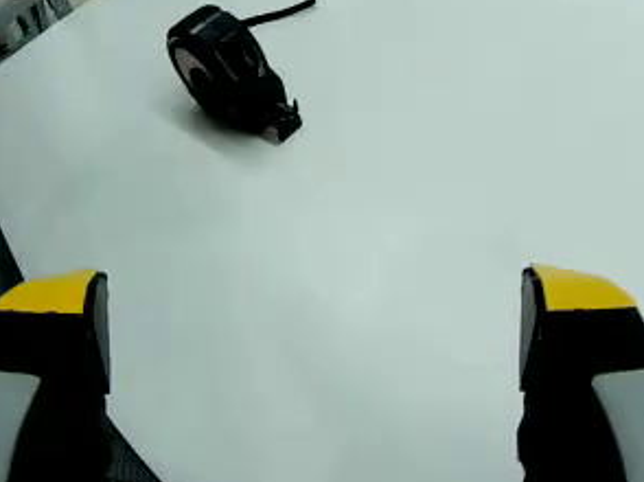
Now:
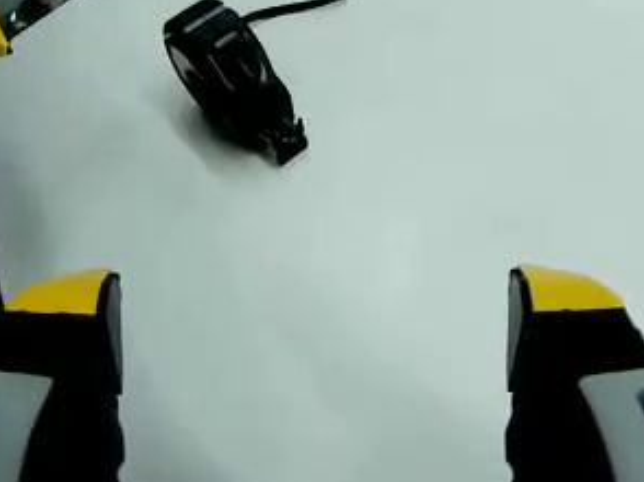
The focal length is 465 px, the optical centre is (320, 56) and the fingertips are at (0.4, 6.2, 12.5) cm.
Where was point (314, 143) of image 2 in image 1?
[307, 122]
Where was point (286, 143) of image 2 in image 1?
[284, 122]
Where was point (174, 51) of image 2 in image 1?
[179, 53]
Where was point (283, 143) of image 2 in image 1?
[282, 122]
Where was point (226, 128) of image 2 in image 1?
[230, 116]
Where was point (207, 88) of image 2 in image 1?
[212, 82]
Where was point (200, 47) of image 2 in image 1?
[206, 45]
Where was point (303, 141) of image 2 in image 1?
[298, 119]
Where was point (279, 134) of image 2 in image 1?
[277, 116]
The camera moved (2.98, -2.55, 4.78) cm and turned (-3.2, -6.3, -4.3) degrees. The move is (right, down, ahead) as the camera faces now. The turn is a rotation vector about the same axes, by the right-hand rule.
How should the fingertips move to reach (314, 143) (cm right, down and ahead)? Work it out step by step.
Same point in image 1: (307, 122)
Lens distortion: small
Without the rotation = (307, 122) rotated by (3.2, 6.3, 4.3) degrees = (354, 97)
Shift in y = 97 − 143 = -46 px
Pixels from centre = 97 − 56 = 41 px
Depth = (focal length × move down − pixels from centre × move ahead) ÷ shift = (465 × (-2.55) − 41 × 4.78) ÷ (-46) = (-1185.75 − 195.98) ÷ (-46) = -1381.73 ÷ (-46) = 30.0 cm
Right of the camera = (x − centre x) × depth ÷ focal length = (314 − 320) × 30.0 ÷ 465 = -0.4 cm
Down from the camera = (y − centre y) × depth ÷ focal length = (143 − 56) × 30.0 ÷ 465 = 5.6 cm
Offset = (right, down, depth) − fingertips = (-0.4, 5.6, 30.0) − (0.4, 6.2, 12.5) = (-0.8, -0.6, 17.5) cm
Between the fingers? no
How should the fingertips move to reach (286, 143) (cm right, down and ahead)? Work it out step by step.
Same point in image 1: (284, 122)
Lens distortion: small
Without the rotation = (284, 122) rotated by (3.2, 6.3, 4.3) degrees = (331, 95)
Shift in y = 95 − 143 = -48 px
Pixels from centre = 95 − 56 = 39 px
Depth = (focal length × move down − pixels from centre × move ahead) ÷ shift = (465 × (-2.55) − 39 × 4.78) ÷ (-48) = (-1185.75 − 186.42) ÷ (-48) = -1372.17 ÷ (-48) = 28.6 cm
Right of the camera = (x − centre x) × depth ÷ focal length = (286 − 320) × 28.6 ÷ 465 = -2.1 cm
Down from the camera = (y − centre y) × depth ÷ focal length = (143 − 56) × 28.6 ÷ 465 = 5.4 cm
Offset = (right, down, depth) − fingertips = (-2.1, 5.4, 28.6) − (0.4, 6.2, 12.5) = (-2.5, -0.8, 16.1) cm
Between the fingers? no
